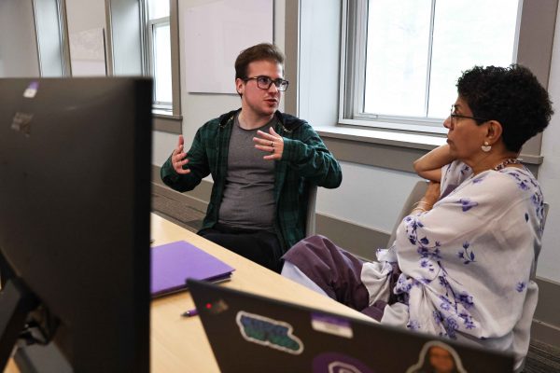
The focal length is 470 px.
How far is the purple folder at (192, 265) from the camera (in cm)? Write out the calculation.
Opposite edges: (151, 291), (234, 270)
Real size: about 20.5 cm
Apparent size = sqrt((234 - 151)^2 + (291 - 270)^2) = 86 px
Depth = focal length * real size / apparent size = 470 * 20.5 / 86 = 112.0 cm
